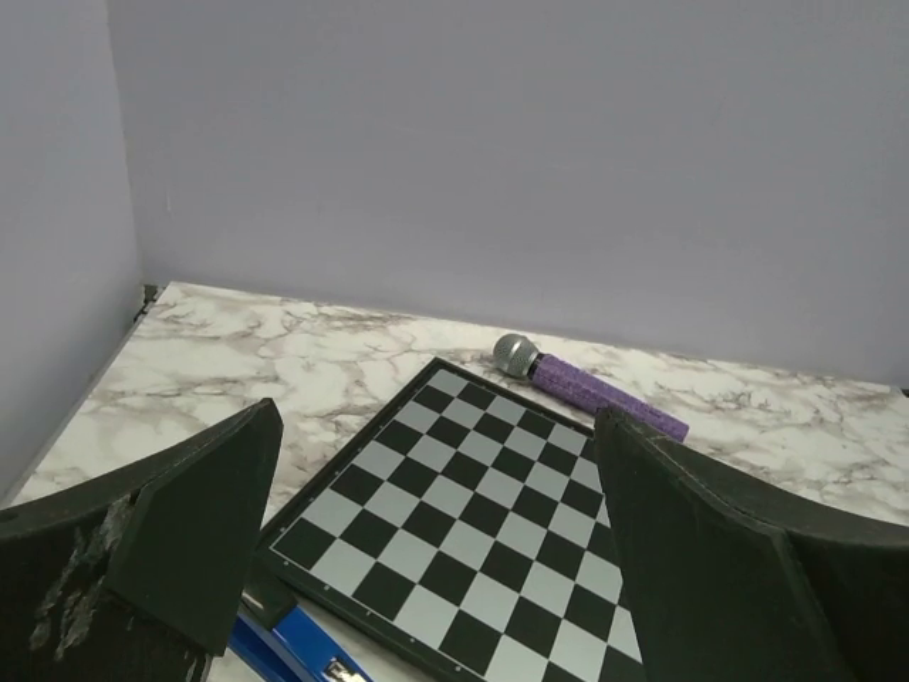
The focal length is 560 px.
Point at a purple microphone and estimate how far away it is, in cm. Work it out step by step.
Location: (519, 358)
Edge pixels: (496, 345), (682, 438)
Size in the image = sqrt((682 - 496)**2 + (438 - 345)**2) = 208 px
Real size ~ 23.4 cm
Depth = focal length * real size / size in the image = 560 * 23.4 / 208 = 63.0 cm
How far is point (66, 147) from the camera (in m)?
0.50
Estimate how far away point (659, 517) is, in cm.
10.1
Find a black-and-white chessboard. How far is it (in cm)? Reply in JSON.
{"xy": [452, 533], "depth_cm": 45.8}
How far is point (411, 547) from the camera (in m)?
0.44
